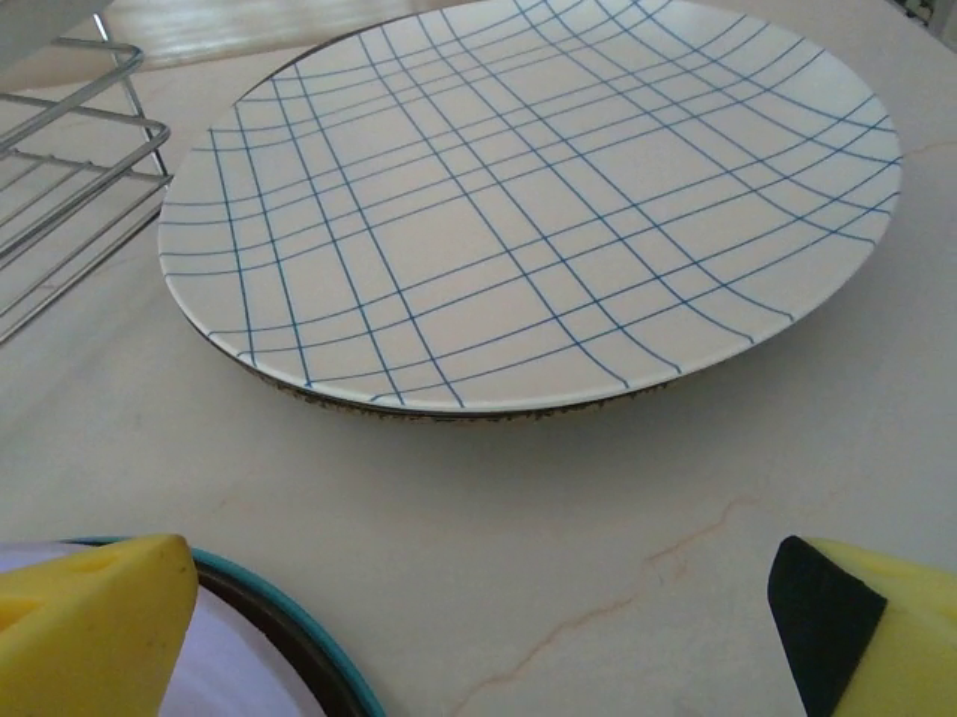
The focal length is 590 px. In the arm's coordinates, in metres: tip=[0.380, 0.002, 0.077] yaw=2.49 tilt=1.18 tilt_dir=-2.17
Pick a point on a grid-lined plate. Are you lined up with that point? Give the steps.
Grid-lined plate: pixel (497, 205)
Going straight down, the gripper lands at: (514, 667)
Offset right in the picture ~ 0.002 m
Offset up in the picture ~ 0.136 m
Picture right, in the arm's axes = (cos(yaw), sin(yaw)) = (cos(2.49), sin(2.49)) = (-0.795, 0.606)
Picture up, in the arm's axes = (-sin(yaw), cos(yaw)) = (-0.606, -0.795)
Move = offset right * picture right + offset up * picture up = 0.002 * (-0.795, 0.606) + 0.136 * (-0.606, -0.795) = (-0.084, -0.107) m
Goal = tip + move = (0.380, 0.002) + (-0.084, -0.107) = (0.296, -0.105) m
Distance to move = sqrt((-0.084)**2 + (-0.107)**2) = 0.136 m
Lined up (within 0.02 m)? 0.136 >= 0.02, so no
